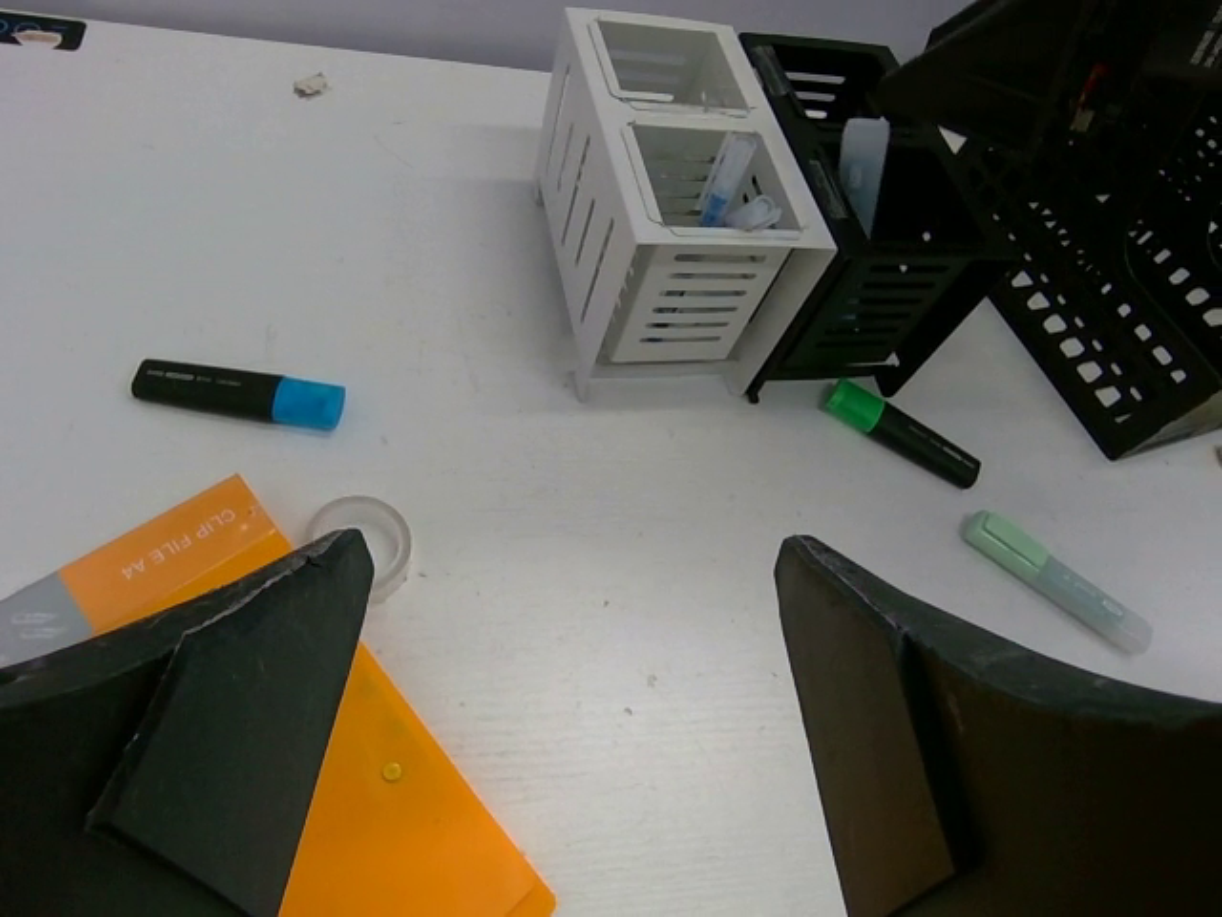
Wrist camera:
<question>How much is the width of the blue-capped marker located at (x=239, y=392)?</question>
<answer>1.0 inches.</answer>
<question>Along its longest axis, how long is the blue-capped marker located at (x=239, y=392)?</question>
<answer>4.2 inches.</answer>
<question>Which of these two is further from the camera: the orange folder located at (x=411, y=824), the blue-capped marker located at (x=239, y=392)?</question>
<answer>The blue-capped marker.</answer>
